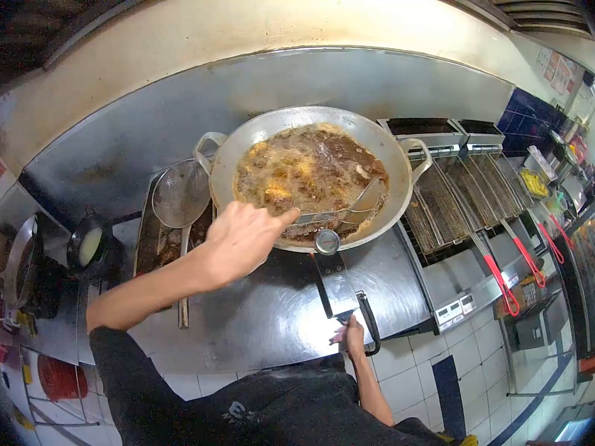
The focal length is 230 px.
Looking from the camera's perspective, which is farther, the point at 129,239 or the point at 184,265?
the point at 129,239

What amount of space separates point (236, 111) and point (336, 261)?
611 millimetres

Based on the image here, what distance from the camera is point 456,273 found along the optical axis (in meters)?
0.758

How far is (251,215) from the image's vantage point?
0.913 ft

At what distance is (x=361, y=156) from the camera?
707 millimetres

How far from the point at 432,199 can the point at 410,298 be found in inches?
16.31

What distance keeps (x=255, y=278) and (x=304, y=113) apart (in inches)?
24.50

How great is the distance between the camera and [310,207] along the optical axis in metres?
0.609

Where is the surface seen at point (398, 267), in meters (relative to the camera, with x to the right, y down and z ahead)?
(0.361, 0.161, 0.760)

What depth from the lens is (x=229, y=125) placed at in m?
0.756

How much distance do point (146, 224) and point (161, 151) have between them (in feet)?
0.980

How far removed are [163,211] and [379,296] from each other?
855 mm

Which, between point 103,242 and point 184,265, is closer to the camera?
point 184,265

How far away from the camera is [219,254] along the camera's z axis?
9.57 inches

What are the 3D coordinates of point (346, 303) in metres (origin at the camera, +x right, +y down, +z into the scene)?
(0.143, 0.238, 0.639)

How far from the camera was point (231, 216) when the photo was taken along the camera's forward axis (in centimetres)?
26.4

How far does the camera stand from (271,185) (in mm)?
650

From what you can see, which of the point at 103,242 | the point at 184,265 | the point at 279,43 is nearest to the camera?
the point at 184,265

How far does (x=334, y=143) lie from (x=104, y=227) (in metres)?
0.932

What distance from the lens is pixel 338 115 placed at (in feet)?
2.500

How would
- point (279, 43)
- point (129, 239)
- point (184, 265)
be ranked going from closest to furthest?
point (184, 265) → point (279, 43) → point (129, 239)

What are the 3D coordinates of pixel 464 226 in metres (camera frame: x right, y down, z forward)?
(0.686, 0.015, 0.760)

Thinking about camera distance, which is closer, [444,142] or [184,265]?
[184,265]
